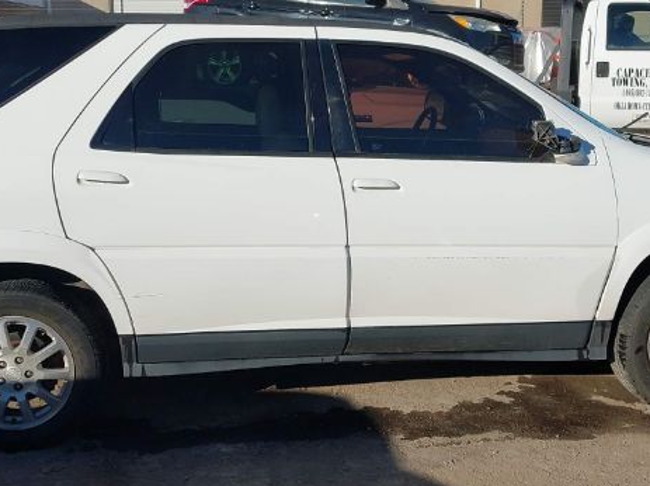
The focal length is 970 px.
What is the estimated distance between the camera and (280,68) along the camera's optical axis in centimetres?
449

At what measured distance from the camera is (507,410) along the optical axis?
4977mm

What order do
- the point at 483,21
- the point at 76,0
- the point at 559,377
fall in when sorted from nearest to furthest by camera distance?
the point at 559,377 → the point at 483,21 → the point at 76,0

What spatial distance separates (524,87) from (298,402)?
194cm

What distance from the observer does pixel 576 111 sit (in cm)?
475

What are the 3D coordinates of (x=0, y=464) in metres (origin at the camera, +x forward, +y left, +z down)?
(4.32, 1.42, 0.96)

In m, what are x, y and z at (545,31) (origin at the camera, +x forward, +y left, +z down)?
(14.93, -3.41, -3.27)

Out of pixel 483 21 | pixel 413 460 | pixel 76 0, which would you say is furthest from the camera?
pixel 76 0

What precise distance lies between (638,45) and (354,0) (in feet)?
10.1

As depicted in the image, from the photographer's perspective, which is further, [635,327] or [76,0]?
[76,0]

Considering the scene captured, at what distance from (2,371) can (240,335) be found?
41.9 inches

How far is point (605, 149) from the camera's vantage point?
4.58 meters

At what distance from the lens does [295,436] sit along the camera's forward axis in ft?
15.2

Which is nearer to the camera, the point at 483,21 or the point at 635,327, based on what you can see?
the point at 635,327

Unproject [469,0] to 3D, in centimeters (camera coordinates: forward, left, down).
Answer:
(3327, -500, -837)

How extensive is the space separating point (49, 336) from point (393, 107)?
6.19 ft

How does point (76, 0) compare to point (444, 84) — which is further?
point (76, 0)

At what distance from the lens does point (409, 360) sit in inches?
183

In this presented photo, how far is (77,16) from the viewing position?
465 cm

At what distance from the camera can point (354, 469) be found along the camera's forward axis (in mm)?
4275

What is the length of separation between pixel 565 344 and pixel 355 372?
125 cm

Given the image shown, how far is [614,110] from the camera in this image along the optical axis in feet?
33.7

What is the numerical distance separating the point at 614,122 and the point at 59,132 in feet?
24.5
